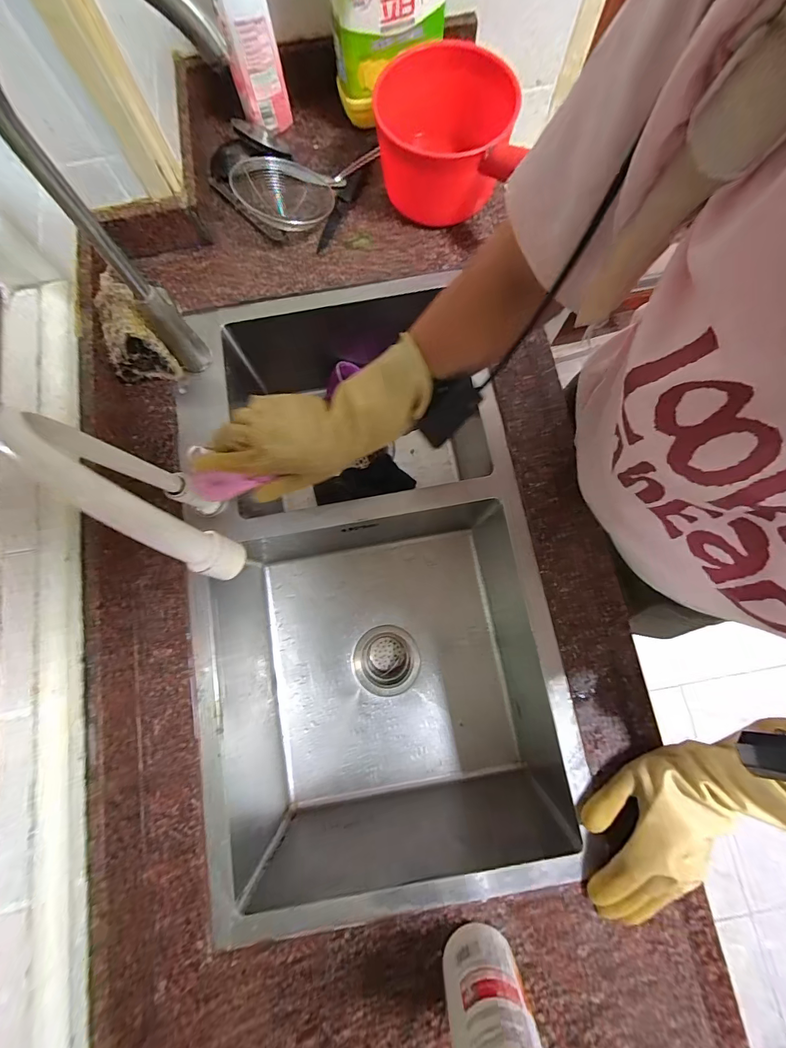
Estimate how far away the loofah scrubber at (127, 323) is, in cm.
47.1
